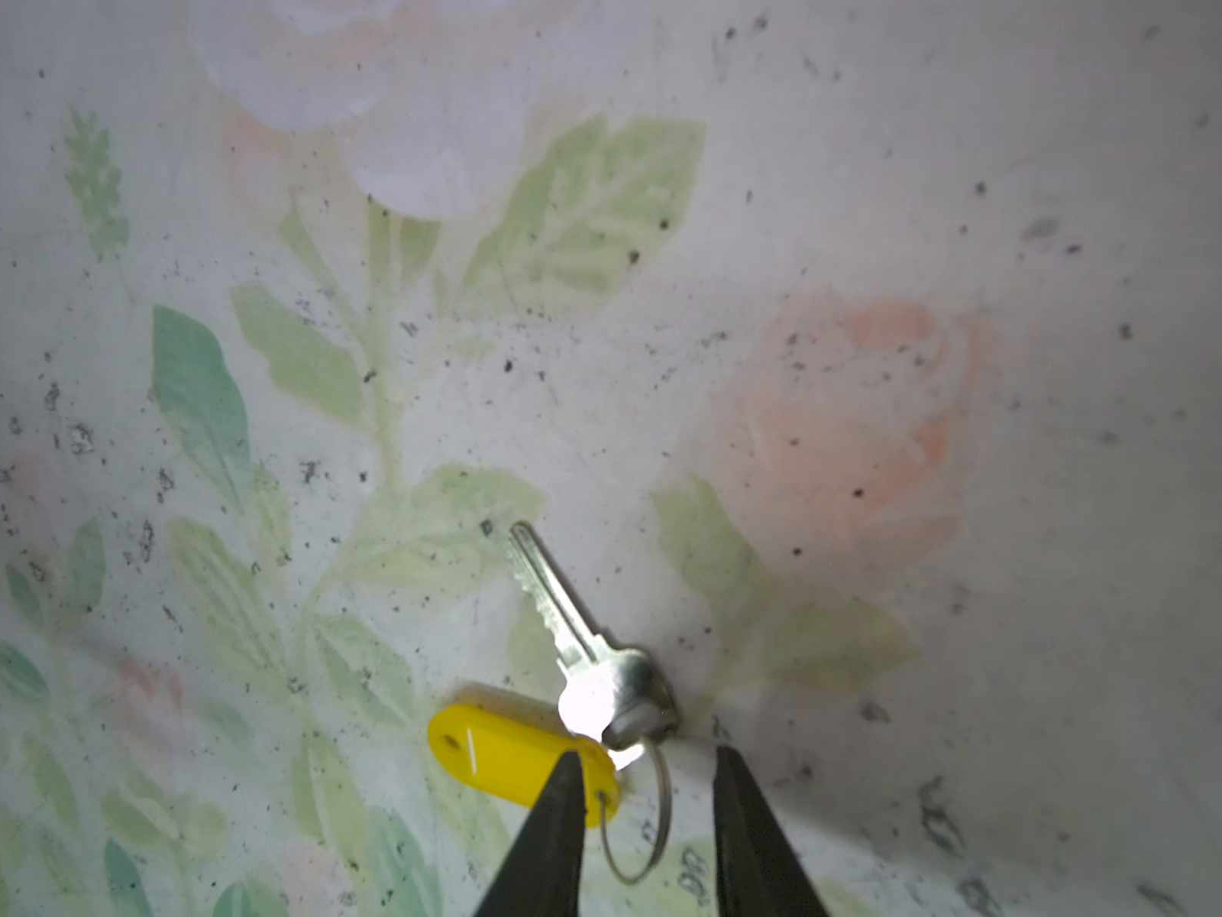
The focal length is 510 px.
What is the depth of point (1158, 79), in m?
0.071
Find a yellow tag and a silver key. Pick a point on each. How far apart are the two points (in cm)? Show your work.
Yellow tag: pixel (502, 756), depth ≈ 11.7 cm
Silver key: pixel (619, 708), depth ≈ 10.9 cm
Offset in the image plane ≈ 3.0 cm
Depth offset = 11.7 - 10.9 = 0.8 cm
Straight-line distance = √(offset in the image plane² + depth offset²) = √(3.0² + 0.8²) = 3.1 cm
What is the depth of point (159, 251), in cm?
13.4
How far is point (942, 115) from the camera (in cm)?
7.9
